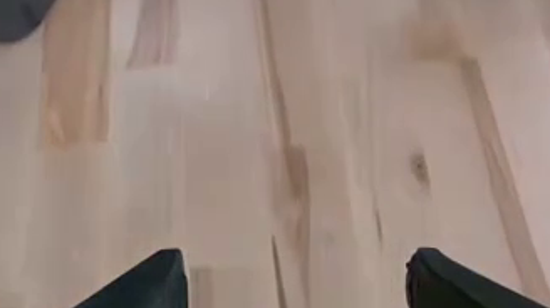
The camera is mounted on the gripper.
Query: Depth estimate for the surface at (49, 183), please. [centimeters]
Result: Maybe 30.0 centimeters.
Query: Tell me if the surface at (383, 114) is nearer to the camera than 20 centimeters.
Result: No
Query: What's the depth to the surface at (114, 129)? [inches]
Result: Maybe 12.4 inches.
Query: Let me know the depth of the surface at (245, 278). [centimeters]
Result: The surface at (245, 278) sits about 27.4 centimeters away.
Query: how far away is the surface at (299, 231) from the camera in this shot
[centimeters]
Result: The camera is 28.5 centimeters from the surface at (299, 231).
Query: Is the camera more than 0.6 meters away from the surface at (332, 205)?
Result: No
